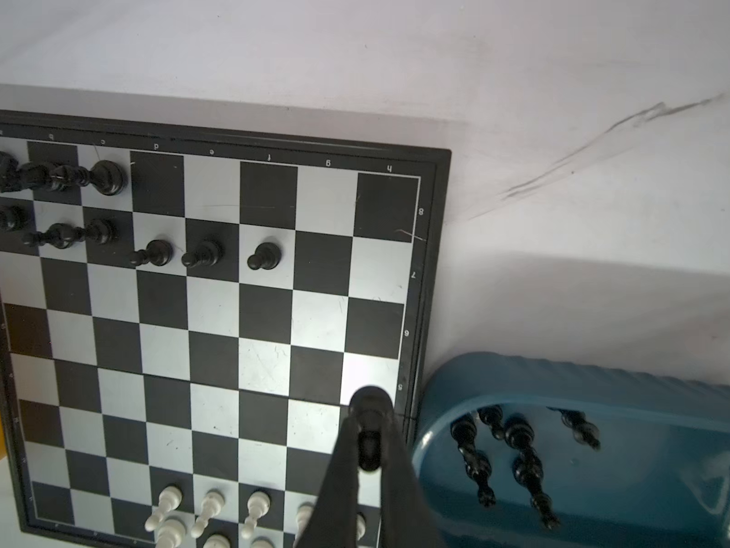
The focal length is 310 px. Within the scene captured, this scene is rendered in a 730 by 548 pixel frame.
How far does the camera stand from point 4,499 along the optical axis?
0.296 meters

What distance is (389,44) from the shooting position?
6.93 inches

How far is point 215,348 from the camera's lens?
21.1 centimetres

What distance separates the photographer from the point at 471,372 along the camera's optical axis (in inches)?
6.91

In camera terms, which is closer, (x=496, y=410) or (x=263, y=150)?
(x=263, y=150)

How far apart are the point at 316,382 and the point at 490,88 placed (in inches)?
7.98

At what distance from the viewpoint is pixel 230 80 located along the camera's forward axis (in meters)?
0.190

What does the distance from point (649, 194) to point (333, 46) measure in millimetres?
207

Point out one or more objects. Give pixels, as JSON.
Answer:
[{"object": "dark blue tray", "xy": [650, 427]}]

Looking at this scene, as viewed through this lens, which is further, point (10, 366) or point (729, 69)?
point (10, 366)

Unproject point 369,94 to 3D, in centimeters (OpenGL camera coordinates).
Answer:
(0.3, 10.3, -18.3)

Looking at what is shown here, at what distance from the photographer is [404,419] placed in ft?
0.684

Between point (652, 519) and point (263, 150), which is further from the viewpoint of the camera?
point (652, 519)

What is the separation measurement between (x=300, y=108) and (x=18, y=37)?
0.198m

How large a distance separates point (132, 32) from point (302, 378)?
0.775 feet

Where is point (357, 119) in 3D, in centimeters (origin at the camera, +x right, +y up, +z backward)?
(-0.5, 9.0, -18.8)

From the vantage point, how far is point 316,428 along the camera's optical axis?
8.53 inches

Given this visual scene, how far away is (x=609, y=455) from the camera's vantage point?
218mm
